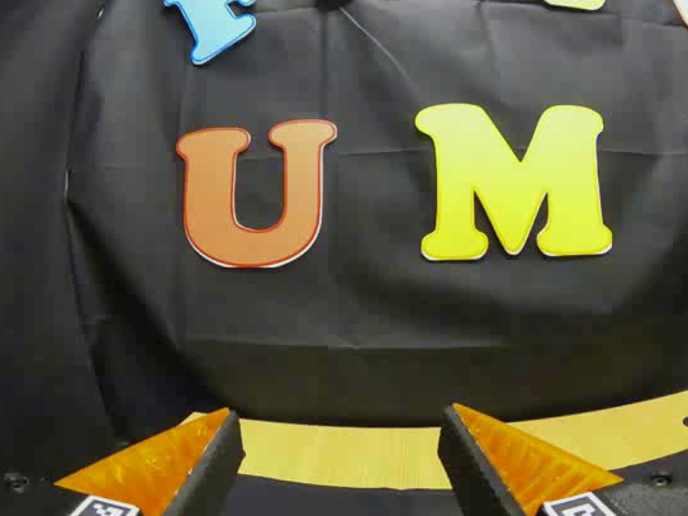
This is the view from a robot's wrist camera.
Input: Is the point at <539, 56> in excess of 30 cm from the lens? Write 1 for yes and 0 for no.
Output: 1
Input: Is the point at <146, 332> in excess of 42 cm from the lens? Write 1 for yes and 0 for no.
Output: 1
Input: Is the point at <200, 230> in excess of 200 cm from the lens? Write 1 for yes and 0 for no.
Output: 0
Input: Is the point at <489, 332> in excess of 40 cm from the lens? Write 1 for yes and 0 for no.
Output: 1
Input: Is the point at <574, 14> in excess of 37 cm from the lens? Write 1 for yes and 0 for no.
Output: 1
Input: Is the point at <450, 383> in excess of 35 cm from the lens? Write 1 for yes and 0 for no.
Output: 1
